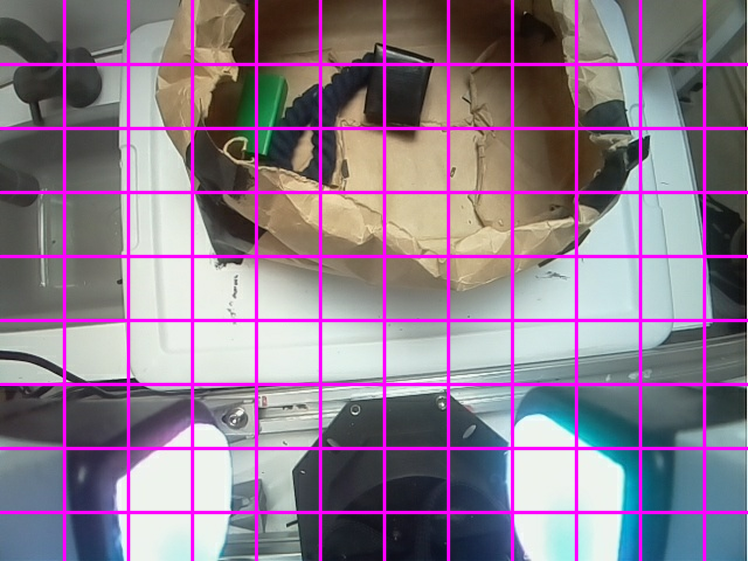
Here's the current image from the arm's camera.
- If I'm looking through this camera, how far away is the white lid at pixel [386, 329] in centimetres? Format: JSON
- {"estimate_cm": 28.1}
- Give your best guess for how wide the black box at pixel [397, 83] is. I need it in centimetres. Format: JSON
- {"estimate_cm": 4.0}
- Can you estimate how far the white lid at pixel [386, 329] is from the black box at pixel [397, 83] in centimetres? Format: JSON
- {"estimate_cm": 17.4}
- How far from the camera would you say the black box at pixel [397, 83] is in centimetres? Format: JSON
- {"estimate_cm": 26.5}
